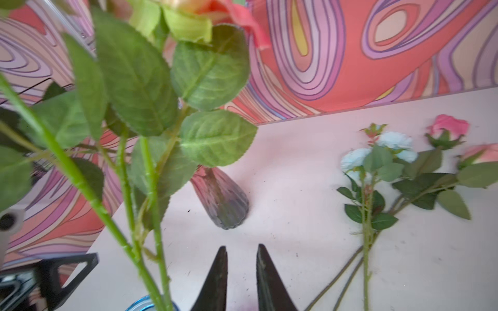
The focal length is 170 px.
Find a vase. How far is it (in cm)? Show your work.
Position in the image: (222, 197)
Endpoints: (203, 206), (236, 183)
Size in pixels = sqrt((236 - 203)^2 + (206 - 183)^2) = 40 px
True size ≈ 8.8 cm
Depth = focal length * true size / size in pixels = 170 * 8.8 / 40 = 37.4 cm
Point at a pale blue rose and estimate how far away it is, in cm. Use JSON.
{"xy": [395, 140], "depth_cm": 33.9}
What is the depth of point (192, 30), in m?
0.08
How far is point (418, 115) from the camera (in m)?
0.43
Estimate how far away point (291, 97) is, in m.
0.60
